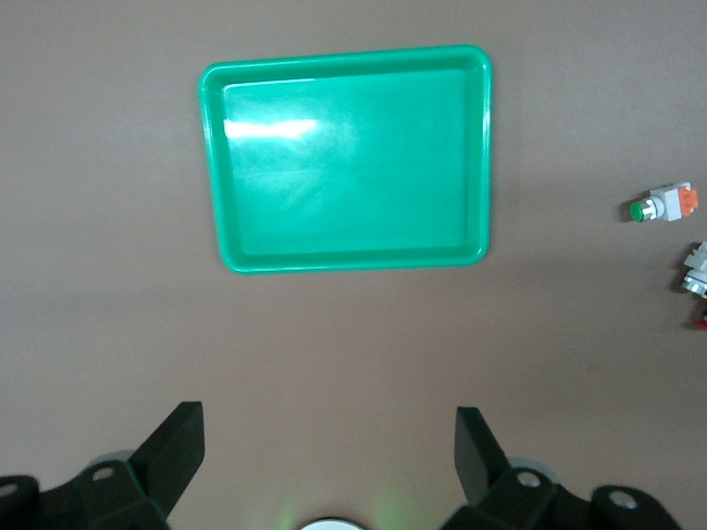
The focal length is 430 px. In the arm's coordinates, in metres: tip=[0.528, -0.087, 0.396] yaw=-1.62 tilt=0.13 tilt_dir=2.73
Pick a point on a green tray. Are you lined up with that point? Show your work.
Green tray: pixel (348, 160)
Spot straight below the gripper: (363, 253)
Gap right in the picture ~ -0.017 m
Gap up in the picture ~ 0.116 m
Picture right, in the arm's axes = (cos(yaw), sin(yaw)) = (cos(-1.62), sin(-1.62)) = (-0.049, -0.999)
Picture up, in the arm's axes = (-sin(yaw), cos(yaw)) = (0.999, -0.049)
Move = gap right * picture right + gap up * picture up = -0.017 * (-0.049, -0.999) + 0.116 * (0.999, -0.049) = (0.117, 0.011) m
Target = tip + move = (0.528, -0.087) + (0.117, 0.011) = (0.645, -0.076) m
Length of the move = sqrt(0.117**2 + 0.011**2) = 0.118 m
Lined up (within 0.02 m)? 0.118 >= 0.02, so no
